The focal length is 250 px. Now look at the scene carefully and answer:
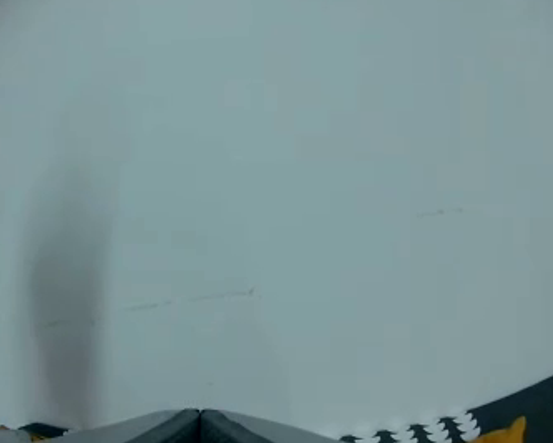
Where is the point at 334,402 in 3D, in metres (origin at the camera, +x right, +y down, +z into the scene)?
(0.121, 0.302, 0.377)

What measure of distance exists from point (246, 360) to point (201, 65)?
0.571m

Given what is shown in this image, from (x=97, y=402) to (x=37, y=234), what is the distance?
43.0 centimetres

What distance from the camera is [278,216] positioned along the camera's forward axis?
1.416ft

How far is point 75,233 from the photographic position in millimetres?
424

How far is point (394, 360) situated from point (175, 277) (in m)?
0.413

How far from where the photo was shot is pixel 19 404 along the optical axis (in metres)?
0.337

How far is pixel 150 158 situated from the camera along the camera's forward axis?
0.450 m

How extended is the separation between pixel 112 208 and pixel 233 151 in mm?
259

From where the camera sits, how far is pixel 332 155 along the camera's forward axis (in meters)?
0.450

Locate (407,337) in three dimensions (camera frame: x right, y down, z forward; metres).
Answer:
(0.234, 0.181, 0.400)

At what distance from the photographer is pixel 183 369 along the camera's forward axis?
37.9 centimetres

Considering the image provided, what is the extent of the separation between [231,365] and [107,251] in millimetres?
332

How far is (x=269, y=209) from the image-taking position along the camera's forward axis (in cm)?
43.3

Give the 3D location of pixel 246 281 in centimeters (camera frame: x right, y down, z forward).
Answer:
(-4.8, 9.8, 41.3)

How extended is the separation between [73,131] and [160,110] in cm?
22.1

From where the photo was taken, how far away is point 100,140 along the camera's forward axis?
458 millimetres

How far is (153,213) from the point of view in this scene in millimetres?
433
